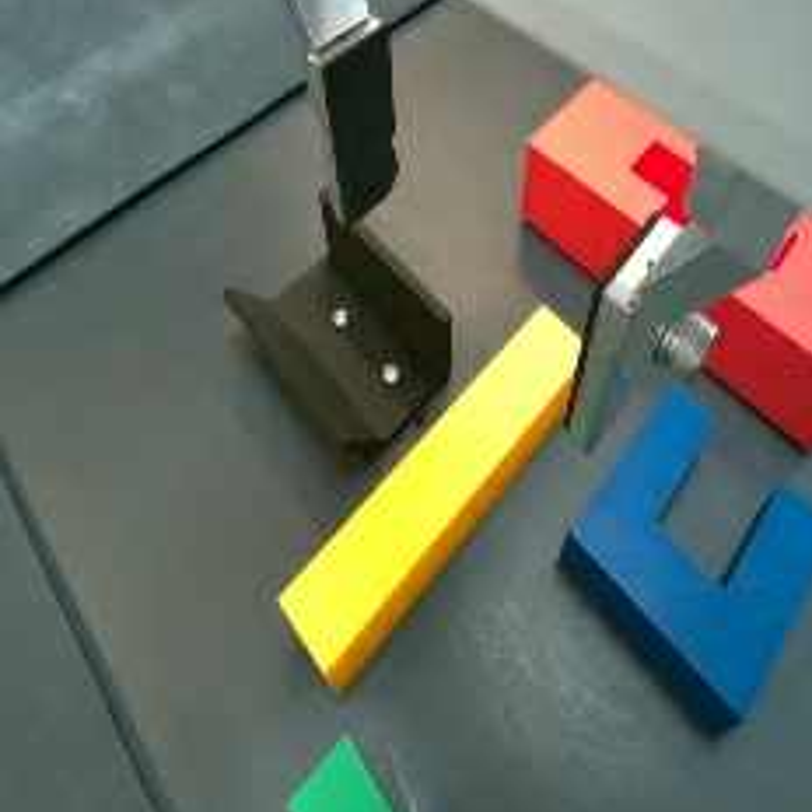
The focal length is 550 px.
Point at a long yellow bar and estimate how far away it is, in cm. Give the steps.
Pixel: (351, 593)
Opposite edges: (401, 467), (472, 524)
Apparent size = sqrt((472 - 401)^2 + (524 - 467)^2) = 91 px
Physical size: about 4.6 cm
Depth = focal length * physical size / apparent size = 550 * 4.6 / 91 = 27.8 cm
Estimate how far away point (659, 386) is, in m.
0.35
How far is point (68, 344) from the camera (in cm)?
37.2
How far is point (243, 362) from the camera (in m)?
0.36
